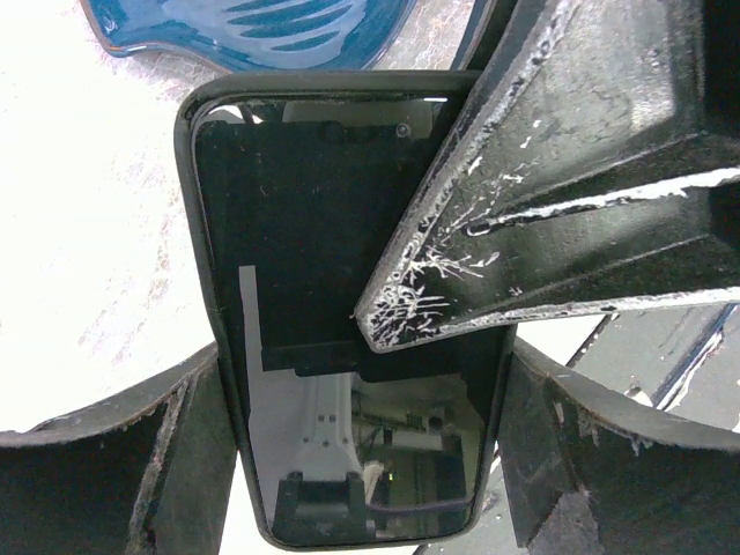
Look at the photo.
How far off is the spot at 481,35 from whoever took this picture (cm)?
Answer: 9.0 cm
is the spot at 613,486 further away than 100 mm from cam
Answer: nope
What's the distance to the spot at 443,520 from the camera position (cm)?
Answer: 13.8 cm
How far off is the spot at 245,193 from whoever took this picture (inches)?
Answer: 3.6 in
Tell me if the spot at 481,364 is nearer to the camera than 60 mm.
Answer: nope
